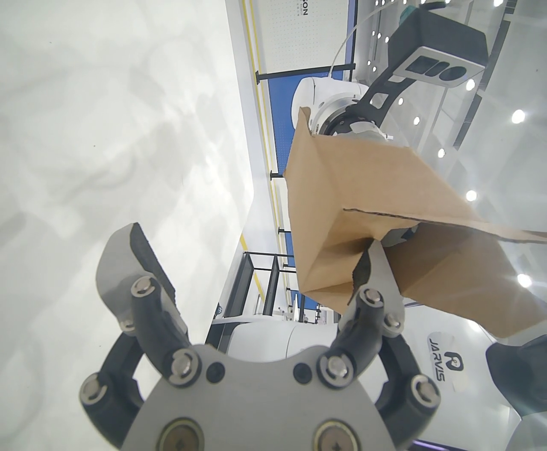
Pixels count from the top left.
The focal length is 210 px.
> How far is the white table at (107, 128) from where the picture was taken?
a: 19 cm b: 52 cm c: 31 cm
a
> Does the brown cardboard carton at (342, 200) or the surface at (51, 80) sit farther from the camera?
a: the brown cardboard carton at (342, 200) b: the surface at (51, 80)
b
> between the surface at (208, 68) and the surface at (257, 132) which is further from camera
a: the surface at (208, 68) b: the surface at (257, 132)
b
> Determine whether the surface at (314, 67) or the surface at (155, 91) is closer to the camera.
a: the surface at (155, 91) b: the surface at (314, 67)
a
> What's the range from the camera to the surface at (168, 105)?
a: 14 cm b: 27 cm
b
